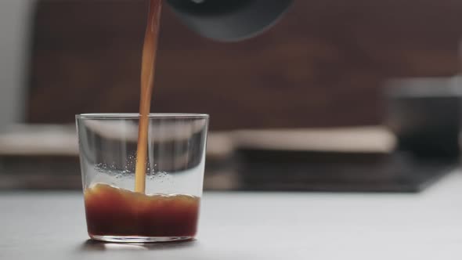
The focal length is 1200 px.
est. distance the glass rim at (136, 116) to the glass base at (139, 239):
76 millimetres
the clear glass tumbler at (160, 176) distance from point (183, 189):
18 millimetres
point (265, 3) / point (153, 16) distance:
76 millimetres
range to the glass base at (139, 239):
743 millimetres
